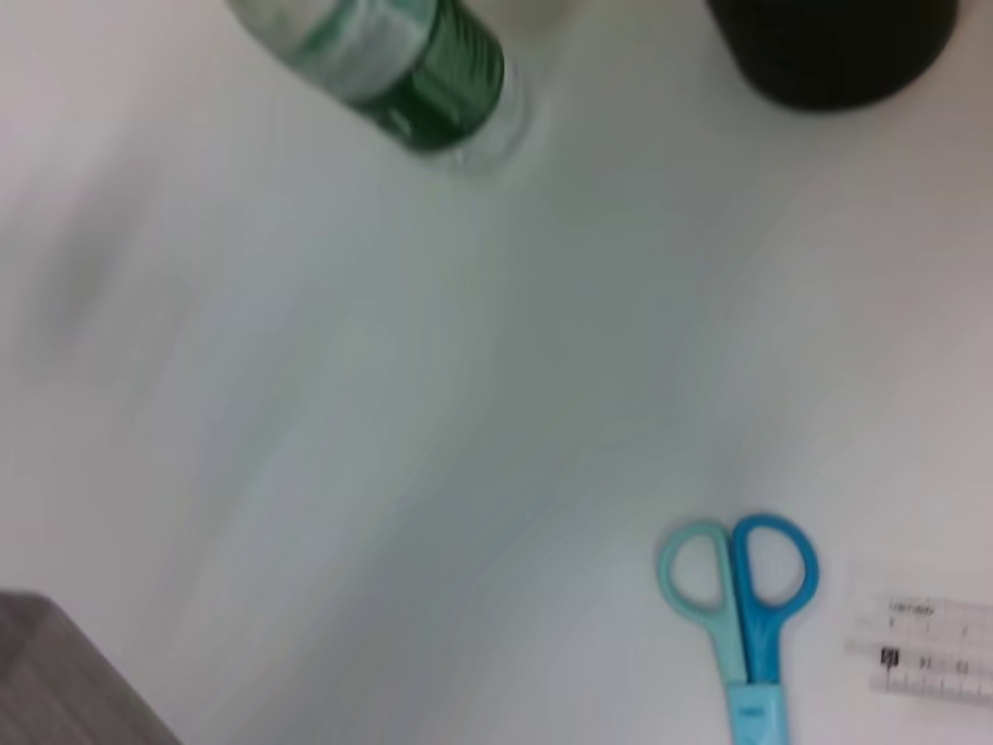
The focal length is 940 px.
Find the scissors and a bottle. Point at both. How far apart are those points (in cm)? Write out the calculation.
Scissors: pixel (742, 627), depth ≈ 31.7 cm
Bottle: pixel (818, 55), depth ≈ 29.8 cm
Gap in the image plane ≈ 18.6 cm
Depth gap = 31.7 - 29.8 = 1.9 cm
Total distance = √(gap in the image plane² + depth gap²) = √(18.6² + 1.9²) = 18.7 cm
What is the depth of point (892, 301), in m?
0.32
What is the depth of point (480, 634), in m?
0.36
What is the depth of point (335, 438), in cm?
40.8
